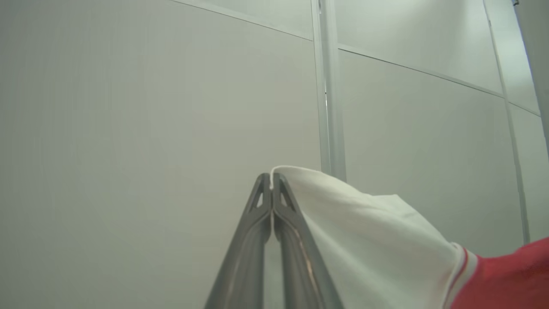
How much further away from here is the surface at (474, 181) than the surface at (207, 151)?
a. 6.4 inches
b. 12.1 inches
Answer:
b
Quick one: depth of the surface at (278, 98)?
a. 3.2 inches
b. 18.3 inches
c. 10.2 inches
d. 5.7 inches
Answer:
b
Tell me: the surface at (253, 43) or the surface at (428, 115), which is nearer the camera?
a. the surface at (253, 43)
b. the surface at (428, 115)
Answer:
a
Taking 6 inches as the threshold, is the surface at (37, 110) beyond it from the camera?
a. Yes
b. No
Answer:
a
Under 7 inches from the camera, the surface at (200, 50)?
a. Yes
b. No
Answer:
b
